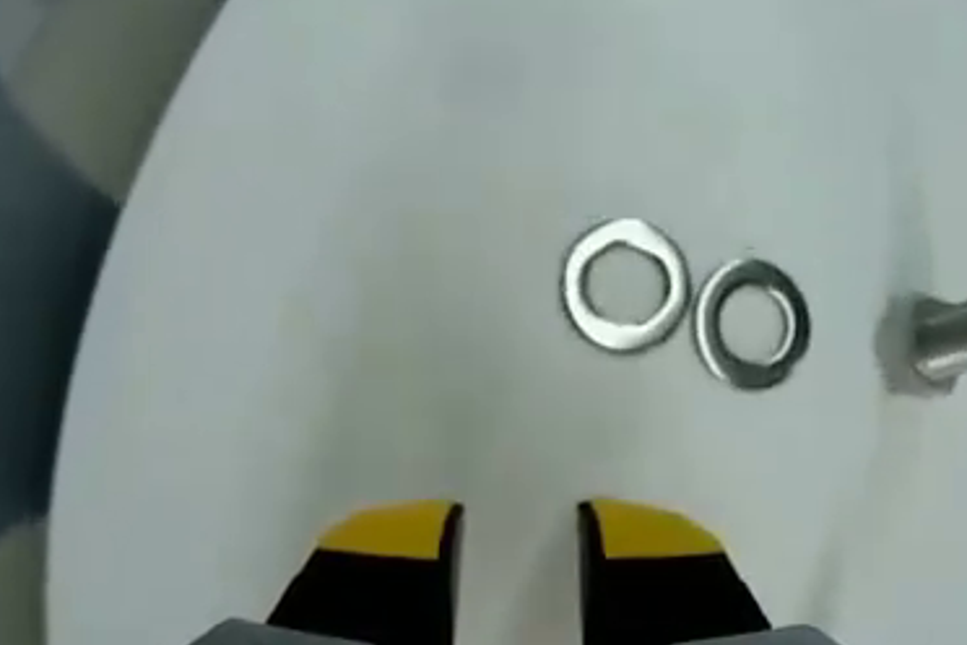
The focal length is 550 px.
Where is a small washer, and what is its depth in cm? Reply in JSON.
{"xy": [622, 339], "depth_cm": 13.8}
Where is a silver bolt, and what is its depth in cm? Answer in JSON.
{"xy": [957, 347], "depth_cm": 10.5}
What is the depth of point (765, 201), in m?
0.148
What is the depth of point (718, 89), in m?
0.159
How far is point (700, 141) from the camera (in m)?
0.154
